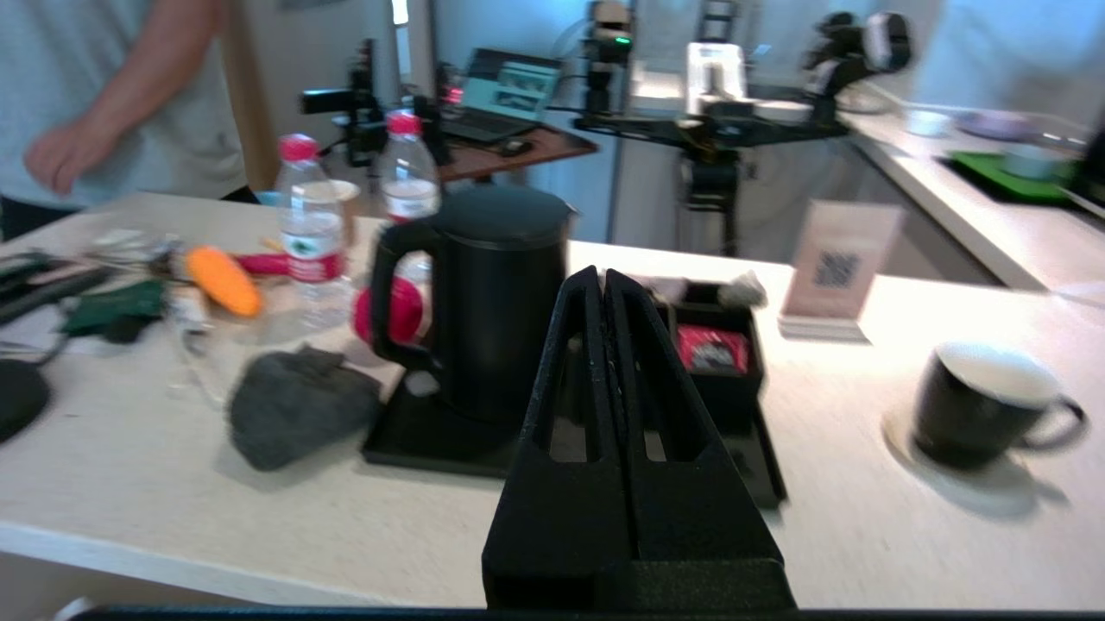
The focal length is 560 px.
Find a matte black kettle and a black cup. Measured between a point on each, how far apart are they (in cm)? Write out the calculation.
Matte black kettle: pixel (493, 238), depth: about 43.2 cm
Black cup: pixel (991, 389), depth: about 45.3 cm
Offset across the image: about 42.4 cm
Depth offset = 45.3 - 43.2 = 2.1 cm
Straight-line distance = sqrt(offset across the image^2 + depth offset^2) = sqrt(42.4^2 + 2.1^2) = 42.5 cm
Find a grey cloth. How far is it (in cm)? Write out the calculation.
Pixel: (305, 402)
Edges: (231, 430), (358, 371)
Apparent span = sqrt((358 - 231)^2 + (430 - 371)^2) = 140 px
True span: about 11.6 cm
Distance from the camera = focal length * true span / apparent span = 560 * 11.6 / 140 = 46.4 cm
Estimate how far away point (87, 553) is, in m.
0.414
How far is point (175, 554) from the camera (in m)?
0.399
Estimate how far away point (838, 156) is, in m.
1.595
